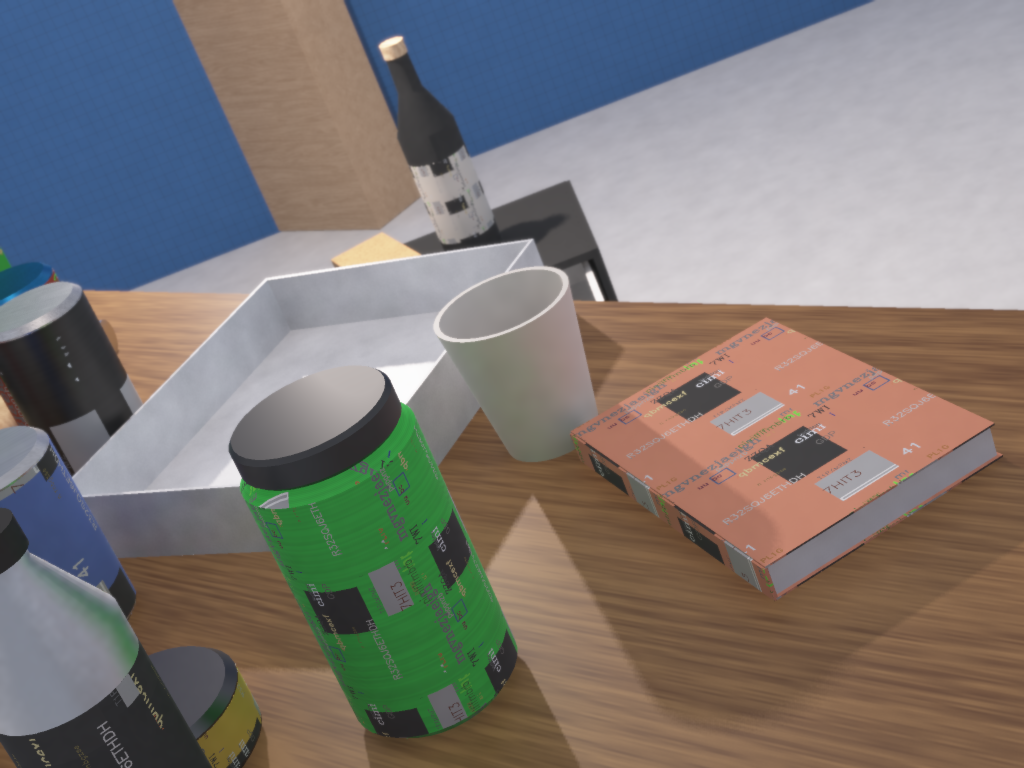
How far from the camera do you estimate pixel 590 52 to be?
150.17 inches

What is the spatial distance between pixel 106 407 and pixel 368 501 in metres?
0.40

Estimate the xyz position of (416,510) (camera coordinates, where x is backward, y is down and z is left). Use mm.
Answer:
(-673, 50, 38)

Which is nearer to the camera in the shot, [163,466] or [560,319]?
[560,319]

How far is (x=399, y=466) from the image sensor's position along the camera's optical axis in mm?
665

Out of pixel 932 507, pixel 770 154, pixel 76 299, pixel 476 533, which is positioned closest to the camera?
pixel 932 507

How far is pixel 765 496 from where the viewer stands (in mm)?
748

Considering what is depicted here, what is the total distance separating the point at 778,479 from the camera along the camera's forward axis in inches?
29.75

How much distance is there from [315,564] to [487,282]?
0.875ft

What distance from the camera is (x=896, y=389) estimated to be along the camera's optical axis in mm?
785

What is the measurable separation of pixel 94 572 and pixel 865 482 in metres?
0.40

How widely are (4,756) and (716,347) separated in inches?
16.13

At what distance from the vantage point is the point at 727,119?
11.571 ft

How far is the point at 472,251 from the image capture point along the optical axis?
3.442 ft

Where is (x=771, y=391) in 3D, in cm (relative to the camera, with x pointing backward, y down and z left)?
(-82.3, 0.4, -12.6)

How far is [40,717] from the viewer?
2.037 feet

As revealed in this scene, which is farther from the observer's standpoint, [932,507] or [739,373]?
[739,373]
